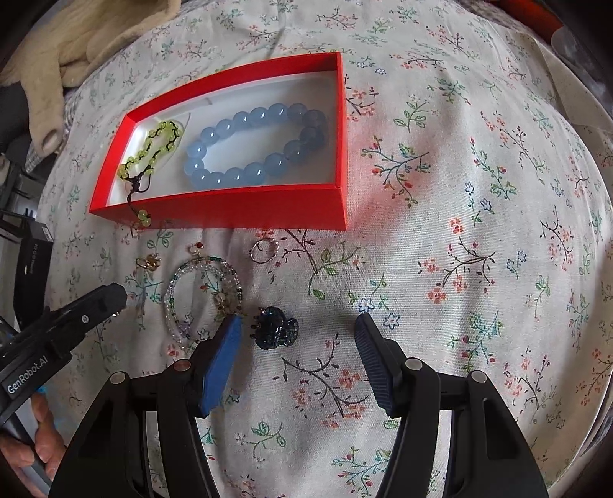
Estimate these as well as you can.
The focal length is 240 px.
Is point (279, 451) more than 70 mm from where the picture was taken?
yes
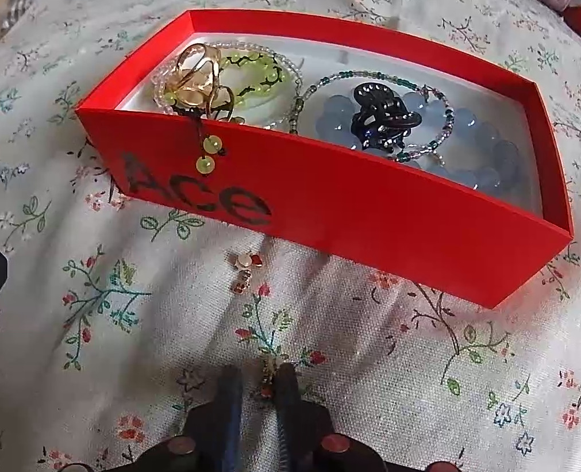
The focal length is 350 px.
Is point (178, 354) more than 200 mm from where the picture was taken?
no
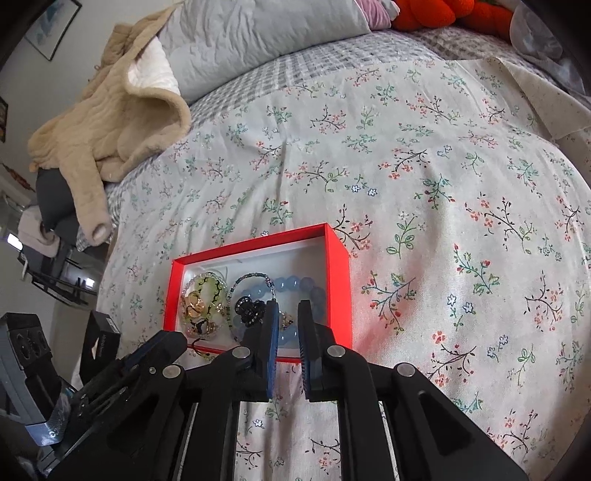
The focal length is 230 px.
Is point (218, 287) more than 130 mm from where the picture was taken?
yes
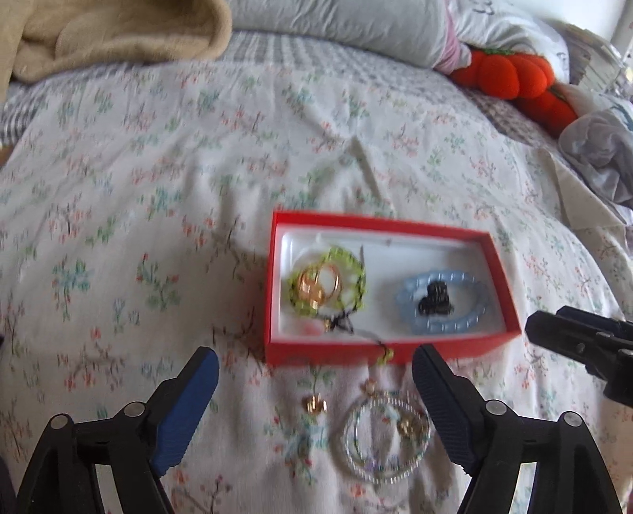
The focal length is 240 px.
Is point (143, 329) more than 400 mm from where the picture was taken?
no
